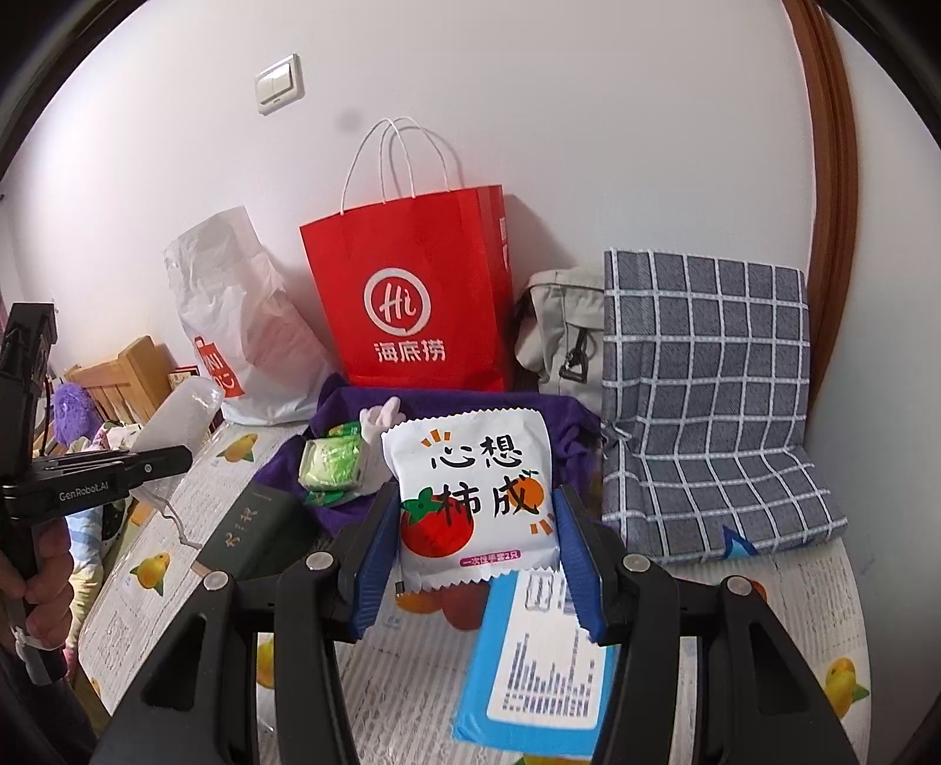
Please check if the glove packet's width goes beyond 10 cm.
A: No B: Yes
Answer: A
